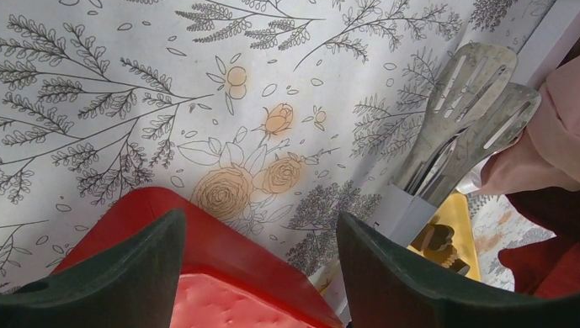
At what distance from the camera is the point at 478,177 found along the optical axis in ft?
1.048

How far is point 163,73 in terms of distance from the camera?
164mm

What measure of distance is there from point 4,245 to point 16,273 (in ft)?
0.063

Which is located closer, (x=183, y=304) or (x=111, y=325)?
(x=111, y=325)

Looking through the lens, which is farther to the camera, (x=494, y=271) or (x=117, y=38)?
(x=494, y=271)

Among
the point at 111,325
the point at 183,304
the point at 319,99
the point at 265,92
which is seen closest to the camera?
the point at 111,325

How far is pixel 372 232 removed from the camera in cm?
11.6

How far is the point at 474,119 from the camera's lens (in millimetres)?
241

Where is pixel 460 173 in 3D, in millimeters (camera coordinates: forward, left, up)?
(284, -129, -7)

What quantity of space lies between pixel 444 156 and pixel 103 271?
241mm

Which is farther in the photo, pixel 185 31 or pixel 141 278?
pixel 185 31

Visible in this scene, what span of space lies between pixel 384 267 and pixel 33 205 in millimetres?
159

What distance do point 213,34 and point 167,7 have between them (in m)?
0.024

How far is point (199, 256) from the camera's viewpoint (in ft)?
0.496

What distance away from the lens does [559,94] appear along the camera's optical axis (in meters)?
0.262

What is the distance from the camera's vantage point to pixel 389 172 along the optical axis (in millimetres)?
290

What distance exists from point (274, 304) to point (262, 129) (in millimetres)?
94

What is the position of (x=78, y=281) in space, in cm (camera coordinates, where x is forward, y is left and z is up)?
(7.3, 4.5, -2.5)

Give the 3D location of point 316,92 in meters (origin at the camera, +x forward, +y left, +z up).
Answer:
(0.215, -0.015, 0.042)

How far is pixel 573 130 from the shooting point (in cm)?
24.2

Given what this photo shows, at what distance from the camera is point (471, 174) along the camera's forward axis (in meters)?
0.305

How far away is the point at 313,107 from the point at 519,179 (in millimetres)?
223

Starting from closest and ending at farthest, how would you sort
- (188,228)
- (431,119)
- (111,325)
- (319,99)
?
(111,325) → (188,228) → (319,99) → (431,119)
